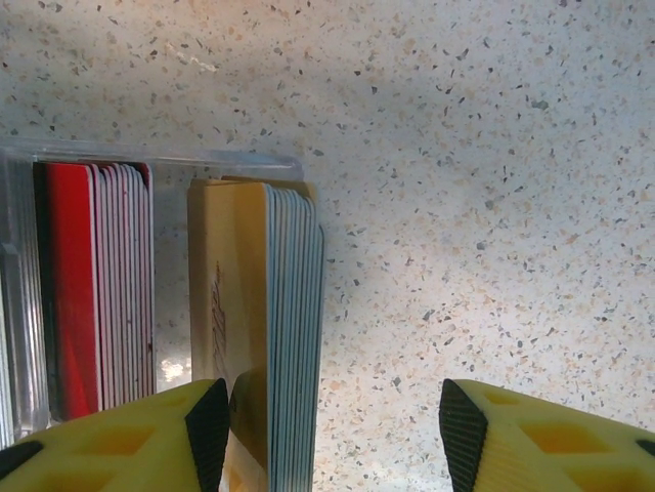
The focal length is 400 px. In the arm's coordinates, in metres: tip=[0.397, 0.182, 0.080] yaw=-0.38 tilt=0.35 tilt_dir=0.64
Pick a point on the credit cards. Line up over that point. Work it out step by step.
Credit cards: pixel (292, 309)
Spot straight below the gripper: (301, 310)
Offset right in the picture ≈ -0.010 m
Offset up in the picture ≈ 0.026 m
Picture right, in the arm's axes = (cos(yaw), sin(yaw)) = (cos(-0.38), sin(-0.38)) = (0.929, -0.371)
Picture up, in the arm's axes = (-sin(yaw), cos(yaw)) = (0.371, 0.929)
Move = offset right · picture right + offset up · picture up = -0.010 · (0.929, -0.371) + 0.026 · (0.371, 0.929) = (0.000, 0.028) m
Goal = tip + move = (0.397, 0.182) + (0.000, 0.028) = (0.397, 0.210) m
Length of the move = √(0.000² + 0.028²) = 0.028 m
Lined up before moving (within 0.02 m)? 0.028 ≥ 0.02, so no
